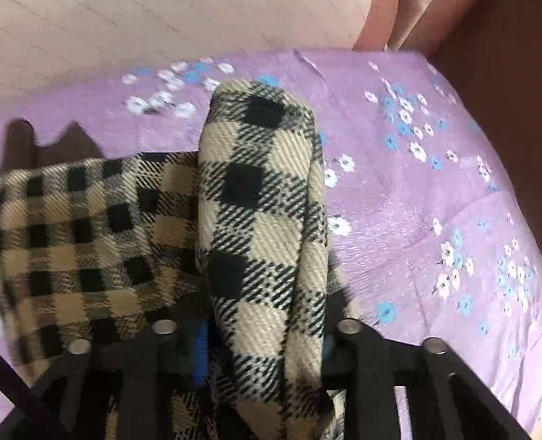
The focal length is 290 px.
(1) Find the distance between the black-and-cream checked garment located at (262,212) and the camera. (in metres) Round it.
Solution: about 0.09m
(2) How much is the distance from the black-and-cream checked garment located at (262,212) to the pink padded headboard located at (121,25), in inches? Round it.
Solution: about 12in
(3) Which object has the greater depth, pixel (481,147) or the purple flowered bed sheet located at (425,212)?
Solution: pixel (481,147)
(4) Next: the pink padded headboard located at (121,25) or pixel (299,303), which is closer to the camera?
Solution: pixel (299,303)
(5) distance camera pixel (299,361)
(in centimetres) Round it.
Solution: about 8cm
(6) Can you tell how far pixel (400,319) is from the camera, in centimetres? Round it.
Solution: about 25cm
